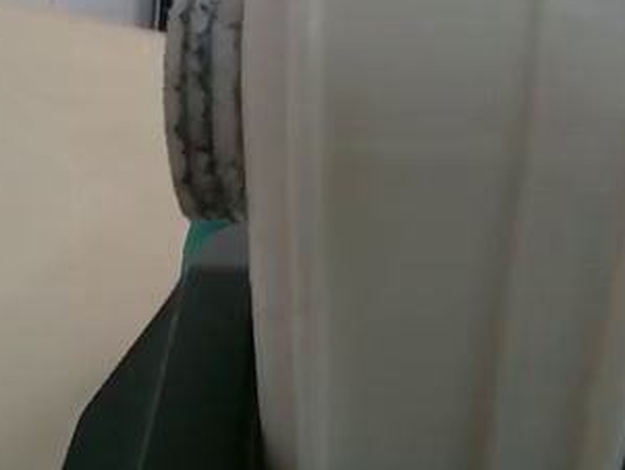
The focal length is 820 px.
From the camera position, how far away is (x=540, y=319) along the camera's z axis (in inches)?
2.22

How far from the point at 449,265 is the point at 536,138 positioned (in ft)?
0.034

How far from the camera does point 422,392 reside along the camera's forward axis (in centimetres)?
5.7

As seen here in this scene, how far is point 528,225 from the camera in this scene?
2.20 inches

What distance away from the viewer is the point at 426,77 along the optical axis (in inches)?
2.14

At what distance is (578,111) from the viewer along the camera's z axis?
0.179 ft

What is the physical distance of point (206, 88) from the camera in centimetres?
6.4

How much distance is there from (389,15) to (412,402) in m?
0.027

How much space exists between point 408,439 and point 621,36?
31mm

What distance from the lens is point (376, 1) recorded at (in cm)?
5.5

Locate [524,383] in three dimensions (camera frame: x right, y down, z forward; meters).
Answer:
(0.015, 0.010, 0.057)

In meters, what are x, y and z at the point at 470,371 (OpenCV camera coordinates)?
(0.011, 0.009, 0.057)

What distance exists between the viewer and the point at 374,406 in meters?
0.057

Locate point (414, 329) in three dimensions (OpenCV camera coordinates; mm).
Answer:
(7, 6, 57)

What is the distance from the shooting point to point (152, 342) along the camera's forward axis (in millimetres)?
68
